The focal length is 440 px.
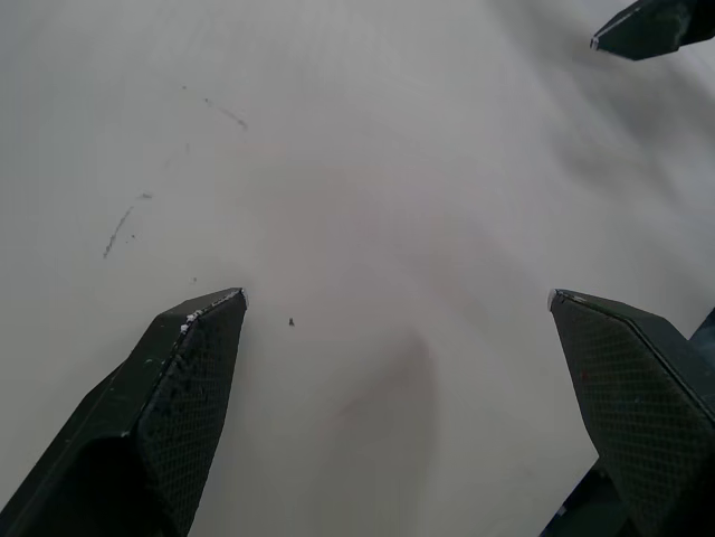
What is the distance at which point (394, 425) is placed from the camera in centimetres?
10.7

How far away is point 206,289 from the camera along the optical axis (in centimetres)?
10.1

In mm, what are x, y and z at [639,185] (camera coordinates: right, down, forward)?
(126, -37, 199)

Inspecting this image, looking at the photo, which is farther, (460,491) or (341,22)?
(341,22)

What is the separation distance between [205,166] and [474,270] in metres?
0.083

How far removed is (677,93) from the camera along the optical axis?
0.840 ft

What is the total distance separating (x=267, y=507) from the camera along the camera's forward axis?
86mm

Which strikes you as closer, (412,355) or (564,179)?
(412,355)

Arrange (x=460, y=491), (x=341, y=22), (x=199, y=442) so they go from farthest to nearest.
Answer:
1. (x=341, y=22)
2. (x=460, y=491)
3. (x=199, y=442)

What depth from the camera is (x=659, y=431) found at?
0.063 metres

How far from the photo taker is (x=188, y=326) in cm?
7.2

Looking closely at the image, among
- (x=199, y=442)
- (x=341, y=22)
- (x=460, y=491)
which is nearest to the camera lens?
(x=199, y=442)

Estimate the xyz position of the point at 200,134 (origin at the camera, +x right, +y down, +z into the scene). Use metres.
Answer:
(-0.043, -0.035, 0.117)

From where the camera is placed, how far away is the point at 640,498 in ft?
0.220

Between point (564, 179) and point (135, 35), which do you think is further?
point (564, 179)

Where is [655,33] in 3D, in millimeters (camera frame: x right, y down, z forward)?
(135, -108, 203)

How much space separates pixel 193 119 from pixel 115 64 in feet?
0.079

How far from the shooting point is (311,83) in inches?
5.57

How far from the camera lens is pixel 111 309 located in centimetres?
9.0

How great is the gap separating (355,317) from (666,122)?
0.224m

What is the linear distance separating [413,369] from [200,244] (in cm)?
6.2

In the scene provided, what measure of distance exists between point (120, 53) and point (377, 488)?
128 millimetres

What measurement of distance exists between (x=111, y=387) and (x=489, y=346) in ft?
0.318
